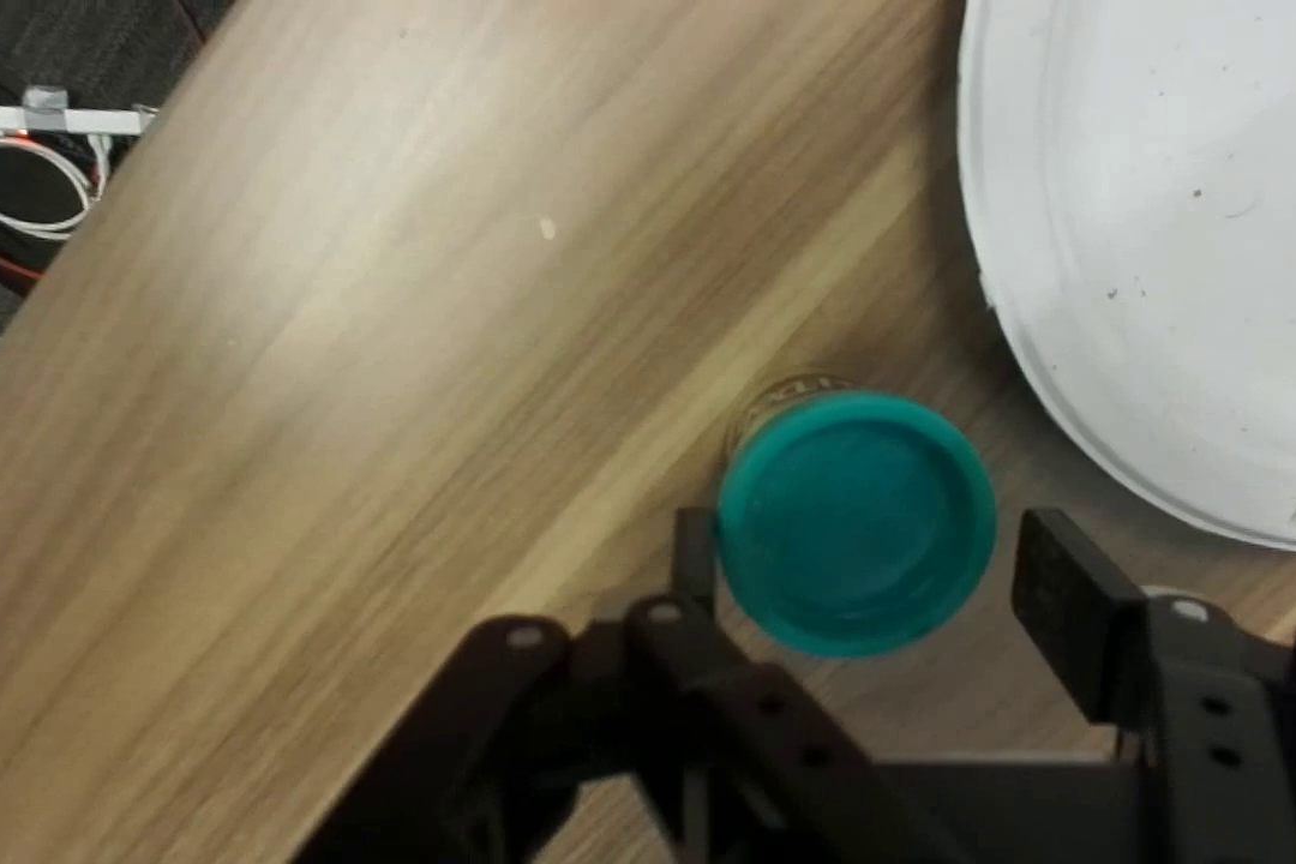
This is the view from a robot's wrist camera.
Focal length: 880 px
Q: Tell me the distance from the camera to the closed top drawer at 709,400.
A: I can't spot any closed top drawer.
Q: Could you tell me whether the small tub at 856,522 would fit into a gap 3 cm wide? (yes/no)
A: No.
